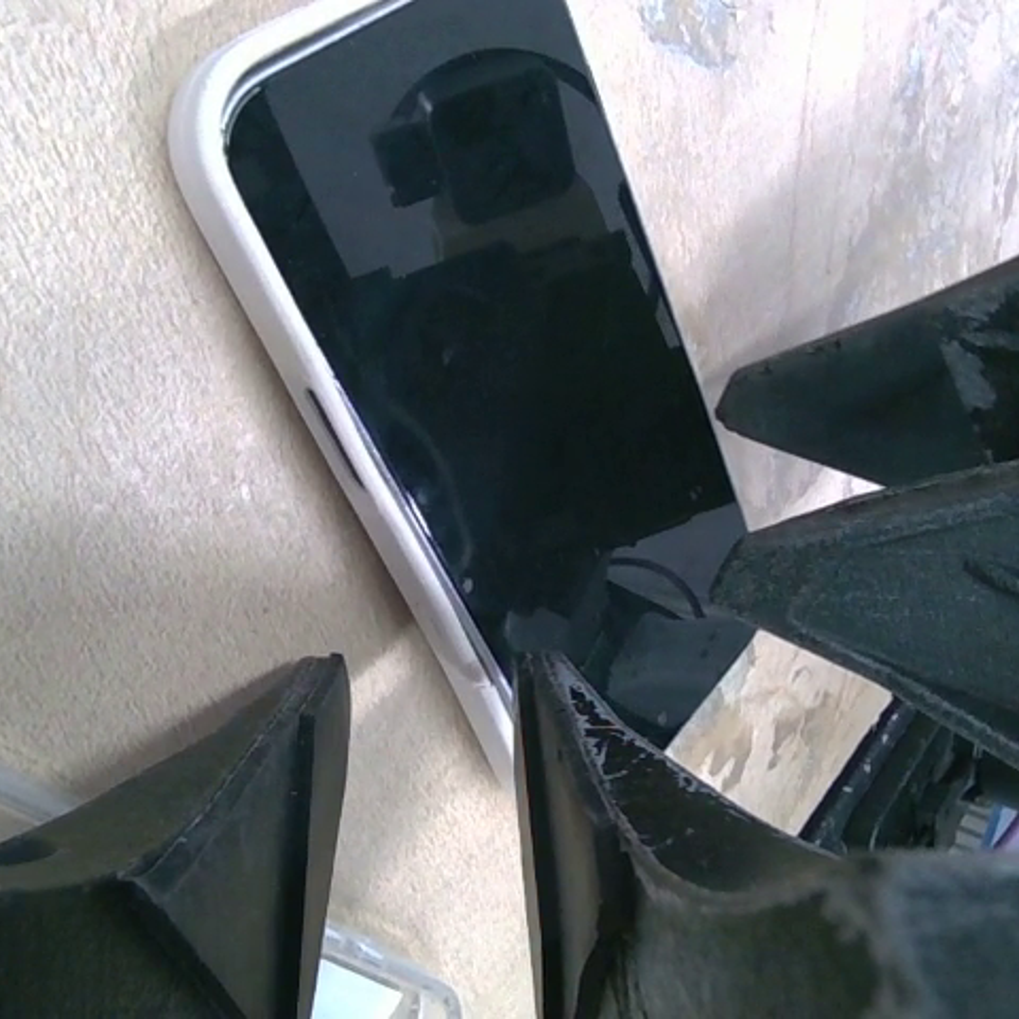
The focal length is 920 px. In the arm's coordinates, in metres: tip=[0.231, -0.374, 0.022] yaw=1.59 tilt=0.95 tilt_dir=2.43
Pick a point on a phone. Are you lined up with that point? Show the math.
Phone: pixel (402, 170)
Where the gripper would land if lowered straight down: (377, 650)
Error right in the image ≈ -0.006 m (measured parallel to the ground, though from here the point appears right of the landing spot)
Error up in the image ≈ 0.076 m
Image right, in the arm's axes = (cos(yaw), sin(yaw)) = (cos(1.59), sin(1.59)) = (-0.019, 1.000)
Image up, in the arm's axes = (-sin(yaw), cos(yaw)) = (-1.000, -0.019)
Move = error right × image right + error up × image up = -0.006 × (-0.019, 1.000) + 0.076 × (-1.000, -0.019) = (-0.076, -0.007) m
Target = tip + move = (0.231, -0.374) + (-0.076, -0.007) = (0.155, -0.381) m
Distance to move = √((-0.076)² + (-0.007)²) = 0.076 m
Lined up (within 0.02 m)? 0.076 ≥ 0.02, so no
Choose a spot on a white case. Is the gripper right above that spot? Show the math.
White case: pixel (226, 75)
Where the gripper would land if lowered straight down: (377, 650)
Error right in the image ≈ -0.032 m
Error up in the image ≈ 0.085 m
Image right, in the arm's axes = (cos(yaw), sin(yaw)) = (cos(1.59), sin(1.59)) = (-0.019, 1.000)
Image up, in the arm's axes = (-sin(yaw), cos(yaw)) = (-1.000, -0.019)
Move = error right × image right + error up × image up = -0.032 × (-0.019, 1.000) + 0.085 × (-1.000, -0.019) = (-0.084, -0.034) m
Target = tip + move = (0.231, -0.374) + (-0.084, -0.034) = (0.147, -0.408) m
Distance to move = √((-0.084)² + (-0.034)²) = 0.091 m
Lined up (within 0.02 m)? 0.091 ≥ 0.02, so no
